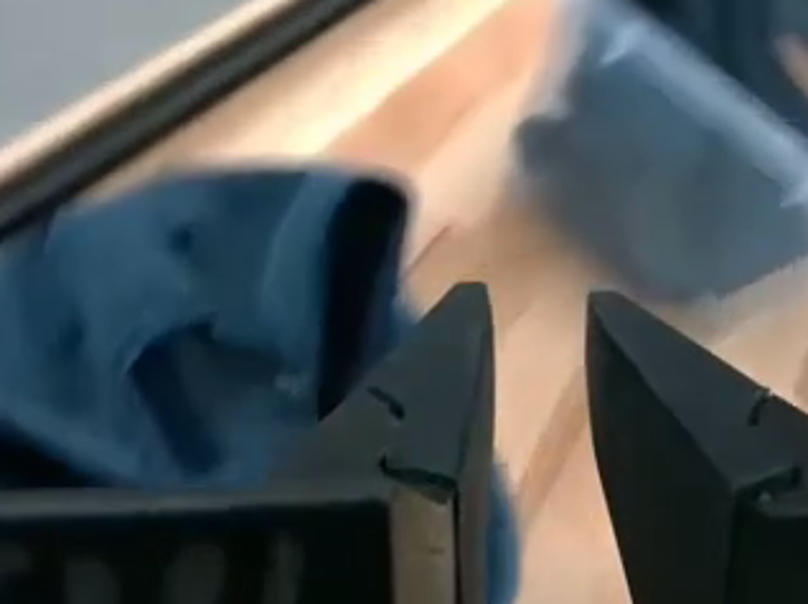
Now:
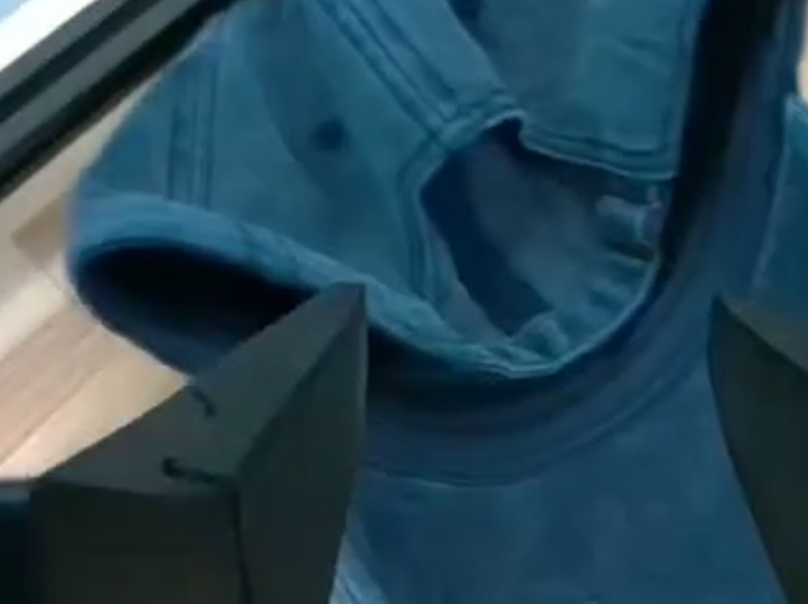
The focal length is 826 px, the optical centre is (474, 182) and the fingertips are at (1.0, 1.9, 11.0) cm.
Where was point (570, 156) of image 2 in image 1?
[252, 344]
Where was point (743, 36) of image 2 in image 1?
[365, 260]
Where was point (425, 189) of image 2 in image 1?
[133, 367]
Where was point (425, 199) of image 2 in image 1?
[133, 374]
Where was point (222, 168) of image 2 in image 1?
out of view
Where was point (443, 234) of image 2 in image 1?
[148, 401]
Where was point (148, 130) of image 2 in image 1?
out of view
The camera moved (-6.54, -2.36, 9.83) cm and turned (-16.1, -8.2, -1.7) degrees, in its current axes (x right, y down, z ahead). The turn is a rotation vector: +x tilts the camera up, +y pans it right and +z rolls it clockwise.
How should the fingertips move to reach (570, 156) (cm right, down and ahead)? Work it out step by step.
In image 1: (252, 344)
Lens distortion: small
With the camera's turn undone = (252, 344) rotated by (16.1, 8.2, 1.7) degrees = (377, 103)
Parallax in x = 377 - 570 = -193 px
Pixels from centre = 377 - 474 = -97 px
Depth = (focal length * move right - pixels from centre * move ahead) / parallax = (826 * (-6.54) - (-97) * 9.83) / (-193) = (-5402.04 - (-953.51)) / (-193) = -4448.53 / (-193) = 23.0 cm
Right of the camera = (x - centre x) * depth / focal length = (570 - 474) * 23.0 / 826 = 2.7 cm
Down from the camera = (y - centre y) * depth / focal length = (156 - 182) * 23.0 / 826 = -0.7 cm
From the fingertips = (right, down, depth) - fingertips = (2.7, -0.7, 23.0) - (1.0, 1.9, 11.0) = (1.7, -2.6, 12.0) cm
Between the fingers? no
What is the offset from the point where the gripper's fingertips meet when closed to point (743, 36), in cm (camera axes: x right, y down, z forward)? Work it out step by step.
In image 1: (365, 260)
Lens distortion: small
With the camera's turn undone = (365, 260) rotated by (16.1, 8.2, 1.7) degrees = (485, 24)
Parallax in x = 485 - 743 = -258 px
Pixels from centre = 485 - 474 = 11 px
Depth = (focal length * move right - pixels from centre * move ahead) / parallax = (826 * (-6.54) - 11 * 9.83) / (-258) = (-5402.04 - 108.13) / (-258) = -5510.17 / (-258) = 21.4 cm
Right of the camera = (x - centre x) * depth / focal length = (743 - 474) * 21.4 / 826 = 7.0 cm
Down from the camera = (y - centre y) * depth / focal length = (36 - 182) * 21.4 / 826 = -3.8 cm
From the fingertips = (right, down, depth) - fingertips = (7.0, -3.8, 21.4) - (1.0, 1.9, 11.0) = (6.0, -5.7, 10.4) cm
Between the fingers? no
